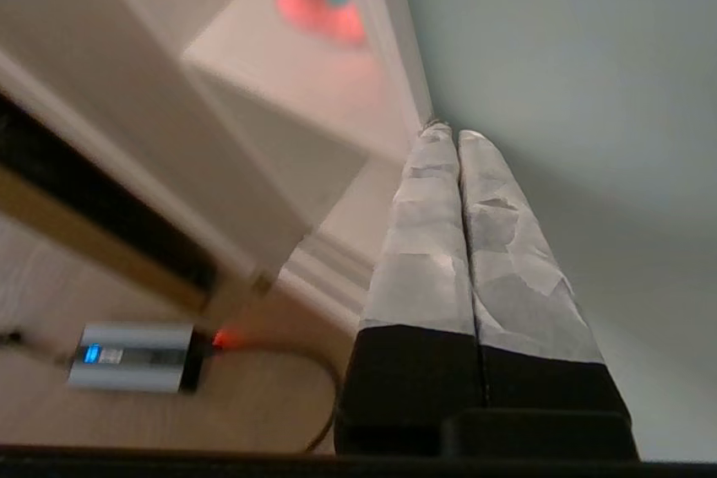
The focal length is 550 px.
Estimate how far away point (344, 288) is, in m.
0.944
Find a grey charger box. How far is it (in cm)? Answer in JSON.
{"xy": [134, 356], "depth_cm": 96.3}
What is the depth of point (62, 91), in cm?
54.9
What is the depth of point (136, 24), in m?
0.562
